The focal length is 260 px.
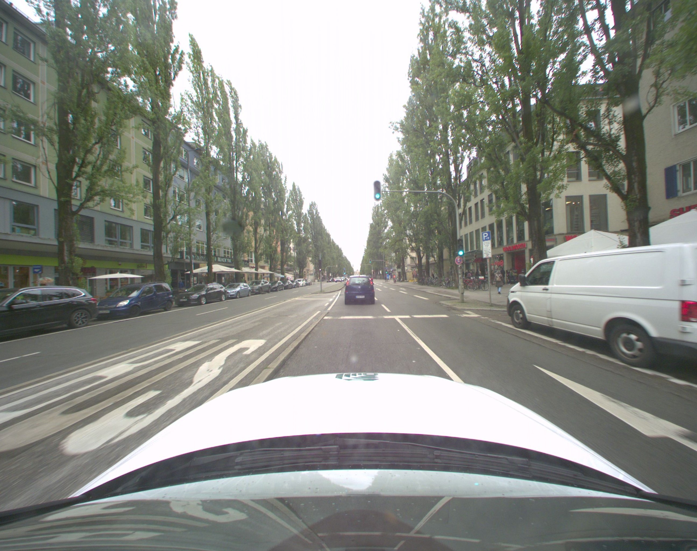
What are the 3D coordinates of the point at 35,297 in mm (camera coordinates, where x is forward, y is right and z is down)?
(9202, -11225, 810)

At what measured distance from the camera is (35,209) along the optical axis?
59.1 ft

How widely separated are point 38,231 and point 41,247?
1905 millimetres

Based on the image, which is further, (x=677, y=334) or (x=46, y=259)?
(x=46, y=259)

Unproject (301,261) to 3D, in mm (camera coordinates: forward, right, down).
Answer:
(73526, -14612, -3381)

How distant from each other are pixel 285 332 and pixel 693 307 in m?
7.32

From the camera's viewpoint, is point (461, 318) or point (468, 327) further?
point (461, 318)

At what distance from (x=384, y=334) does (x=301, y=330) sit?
2.27 meters

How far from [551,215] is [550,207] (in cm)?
225

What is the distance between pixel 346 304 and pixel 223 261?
3271 centimetres

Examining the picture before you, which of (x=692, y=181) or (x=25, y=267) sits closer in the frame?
(x=692, y=181)

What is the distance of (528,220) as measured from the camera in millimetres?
14376

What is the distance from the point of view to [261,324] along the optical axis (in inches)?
326

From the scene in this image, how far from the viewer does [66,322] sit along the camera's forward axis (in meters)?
9.65

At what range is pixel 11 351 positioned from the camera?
6.66 meters

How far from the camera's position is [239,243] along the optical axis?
35.1m

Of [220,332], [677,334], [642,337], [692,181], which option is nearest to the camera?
[677,334]

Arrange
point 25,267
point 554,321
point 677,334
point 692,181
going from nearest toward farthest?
1. point 677,334
2. point 554,321
3. point 692,181
4. point 25,267

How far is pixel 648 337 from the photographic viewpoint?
3998 millimetres

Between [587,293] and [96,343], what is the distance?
11750mm

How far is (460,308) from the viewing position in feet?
37.0

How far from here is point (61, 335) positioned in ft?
29.0

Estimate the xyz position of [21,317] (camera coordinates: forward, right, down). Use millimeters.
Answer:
(8325, -10591, 1385)
